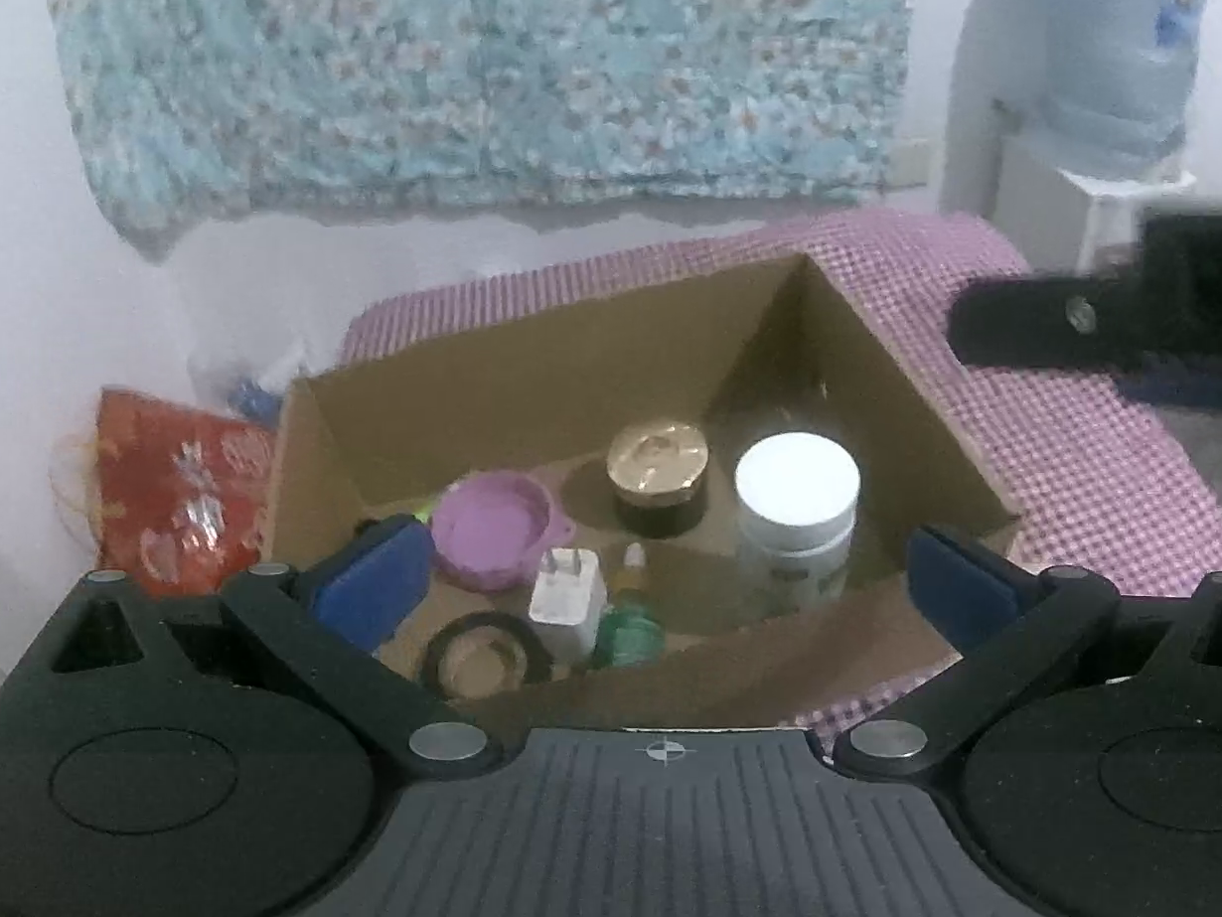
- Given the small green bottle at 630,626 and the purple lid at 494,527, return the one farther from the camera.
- The purple lid
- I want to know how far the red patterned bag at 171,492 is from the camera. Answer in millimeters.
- 700 mm
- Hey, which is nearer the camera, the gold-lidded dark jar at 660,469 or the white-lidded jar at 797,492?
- The white-lidded jar
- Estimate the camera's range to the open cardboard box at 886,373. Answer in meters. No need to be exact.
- 0.35 m
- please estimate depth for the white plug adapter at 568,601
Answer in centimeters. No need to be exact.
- 33 cm
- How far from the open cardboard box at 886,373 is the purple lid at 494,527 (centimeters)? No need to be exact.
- 23 cm
